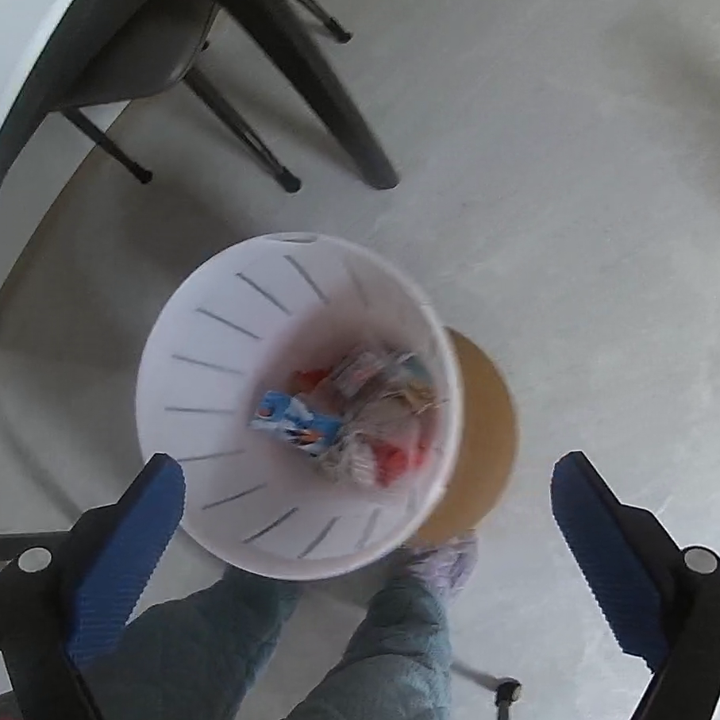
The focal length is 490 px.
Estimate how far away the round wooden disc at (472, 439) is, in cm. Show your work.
Actual span ≈ 22.1 cm
Edge pixels: (455, 537), (488, 355)
Apparent span = √((488 − 455)² + (537 − 355)²) = 185 px
Depth = focal length × actual span ÷ apparent span = 490 × 22.1 ÷ 185 = 58.5 cm
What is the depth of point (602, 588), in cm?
7.7
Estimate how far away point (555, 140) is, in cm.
85.3
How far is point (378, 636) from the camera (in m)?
0.565
